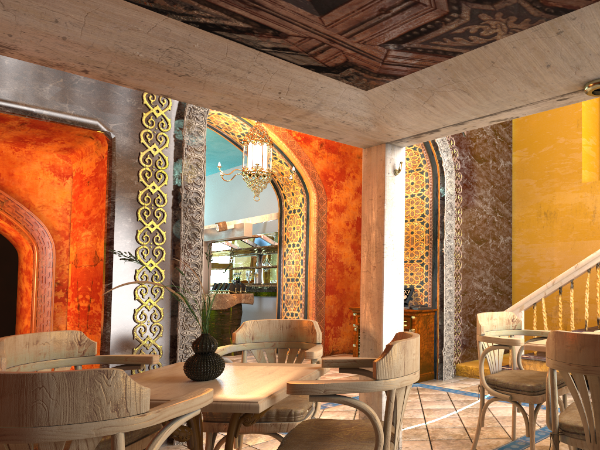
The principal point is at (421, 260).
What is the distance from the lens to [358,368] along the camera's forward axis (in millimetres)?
2876

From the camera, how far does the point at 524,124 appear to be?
890 centimetres

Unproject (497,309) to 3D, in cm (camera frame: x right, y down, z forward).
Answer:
(133, 83, 857)

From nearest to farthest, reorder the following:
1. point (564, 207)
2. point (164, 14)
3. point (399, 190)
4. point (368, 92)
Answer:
point (164, 14) → point (368, 92) → point (399, 190) → point (564, 207)

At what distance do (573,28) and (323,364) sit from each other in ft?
6.94

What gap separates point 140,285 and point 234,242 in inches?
340

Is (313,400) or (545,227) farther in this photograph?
(545,227)

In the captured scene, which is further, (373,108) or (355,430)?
(373,108)

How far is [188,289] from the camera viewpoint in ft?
15.0

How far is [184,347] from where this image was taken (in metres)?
4.54

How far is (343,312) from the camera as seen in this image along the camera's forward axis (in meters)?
10.1

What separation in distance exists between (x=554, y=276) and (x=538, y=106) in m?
5.83

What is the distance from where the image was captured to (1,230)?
6584 millimetres

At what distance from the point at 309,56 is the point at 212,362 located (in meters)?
1.60

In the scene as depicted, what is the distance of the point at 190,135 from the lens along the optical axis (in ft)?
15.2

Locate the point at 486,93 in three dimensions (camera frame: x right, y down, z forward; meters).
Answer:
(0.35, -0.92, 2.74)

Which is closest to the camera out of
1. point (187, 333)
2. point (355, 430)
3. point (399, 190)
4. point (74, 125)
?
point (355, 430)

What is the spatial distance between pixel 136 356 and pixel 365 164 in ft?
6.53

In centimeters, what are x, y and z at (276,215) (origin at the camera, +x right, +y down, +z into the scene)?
(-302, -95, 1044)

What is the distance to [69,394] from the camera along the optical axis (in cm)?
157

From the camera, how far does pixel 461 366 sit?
7.60 m

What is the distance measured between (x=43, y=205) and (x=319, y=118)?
214 inches
